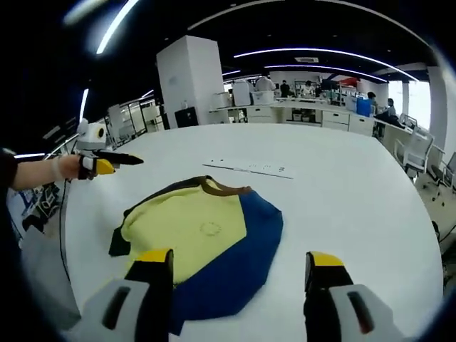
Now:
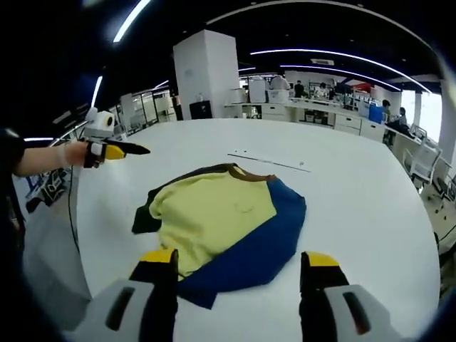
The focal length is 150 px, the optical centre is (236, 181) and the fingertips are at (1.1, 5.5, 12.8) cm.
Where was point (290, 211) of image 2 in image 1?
[264, 228]
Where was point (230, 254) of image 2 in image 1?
[197, 281]
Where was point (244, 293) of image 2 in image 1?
[213, 321]
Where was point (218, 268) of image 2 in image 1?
[184, 297]
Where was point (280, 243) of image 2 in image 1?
[252, 265]
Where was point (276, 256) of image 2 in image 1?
[248, 280]
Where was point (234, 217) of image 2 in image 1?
[199, 241]
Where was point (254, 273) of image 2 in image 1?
[224, 301]
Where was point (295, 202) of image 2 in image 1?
[270, 218]
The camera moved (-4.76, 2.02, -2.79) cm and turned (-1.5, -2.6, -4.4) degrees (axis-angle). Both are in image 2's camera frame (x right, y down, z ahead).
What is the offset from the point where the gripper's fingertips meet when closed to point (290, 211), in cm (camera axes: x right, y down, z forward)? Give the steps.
Match in image 1: (264, 228)
Lens distortion: small
Without the rotation = (264, 228) rotated by (1.5, 2.6, 4.4) degrees = (267, 226)
Shift in x = 267 − 290 = -23 px
Pixels from centre = 267 − 236 = 31 px
Depth = (focal length × move right − pixels from centre × move ahead) ÷ shift = (150 × (-4.76) − 31 × (-2.79)) ÷ (-23) = (-714 − (-86.49)) ÷ (-23) = -627.51 ÷ (-23) = 27.3 cm
Right of the camera ≈ 10.4 cm
Down from the camera ≈ 5.7 cm
From the fingertips = (right, down, depth) − fingertips = (10.4, 5.7, 27.3) − (1.1, 5.5, 12.8) = (9.3, 0.2, 14.5) cm
Between the fingers? no
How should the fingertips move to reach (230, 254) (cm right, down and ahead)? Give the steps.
Match in image 1: (197, 281)
Lens distortion: too large to triangulate
Depth by eye ≈ 18.0 cm
Right of the camera ≈ -0.8 cm
Down from the camera ≈ 9.5 cm
From the fingertips = (right, down, depth) − fingertips = (-0.8, 9.5, 18.0) − (1.1, 5.5, 12.8) = (-1.9, 4.0, 5.2) cm
Between the fingers? no
